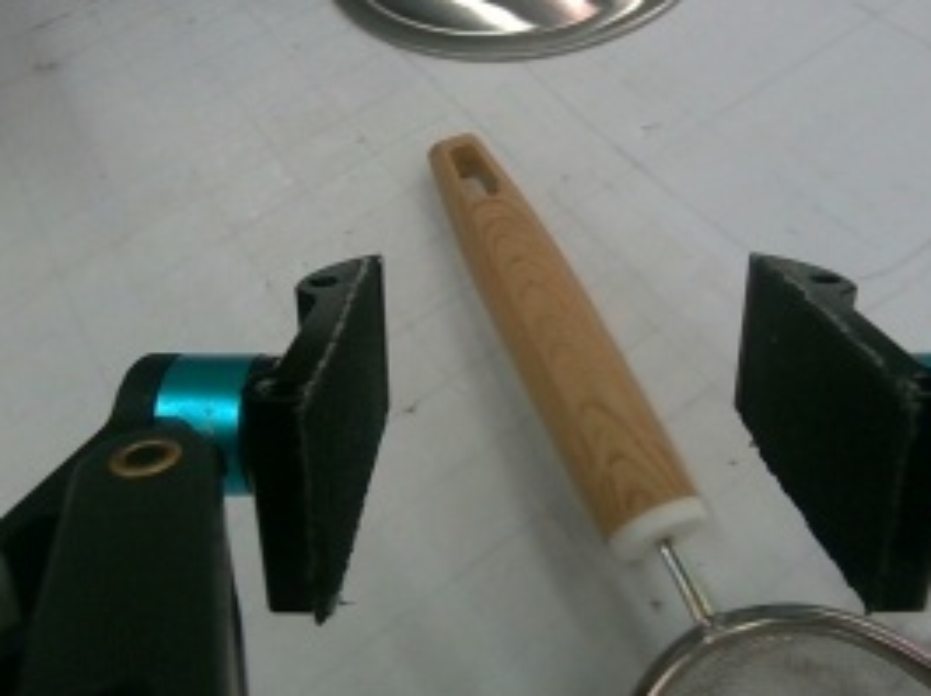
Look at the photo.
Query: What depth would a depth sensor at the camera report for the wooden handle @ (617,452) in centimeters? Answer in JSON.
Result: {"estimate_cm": 14.4}
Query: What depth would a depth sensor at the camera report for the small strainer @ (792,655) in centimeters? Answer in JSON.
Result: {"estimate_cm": 13.7}
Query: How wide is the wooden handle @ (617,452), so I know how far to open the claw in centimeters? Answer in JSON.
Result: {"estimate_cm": 2.0}
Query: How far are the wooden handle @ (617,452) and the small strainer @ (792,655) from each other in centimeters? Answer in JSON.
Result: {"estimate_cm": 4.7}
